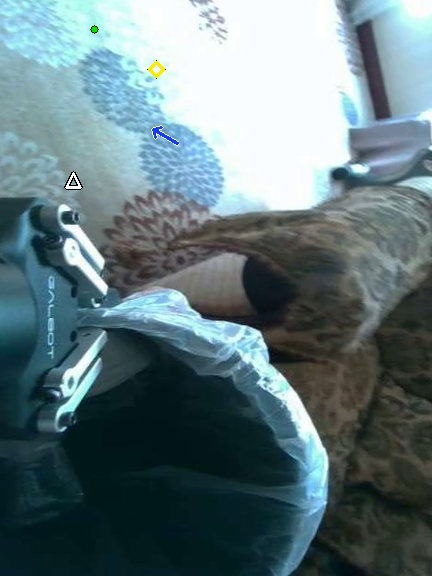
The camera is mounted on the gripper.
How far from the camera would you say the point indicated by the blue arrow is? approximately 102.7 cm
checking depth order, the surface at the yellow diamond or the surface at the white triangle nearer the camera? the surface at the white triangle
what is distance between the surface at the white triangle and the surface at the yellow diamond approximately 54.9 cm
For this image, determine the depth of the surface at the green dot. approximately 91.2 cm
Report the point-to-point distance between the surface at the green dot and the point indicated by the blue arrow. approximately 29.4 cm
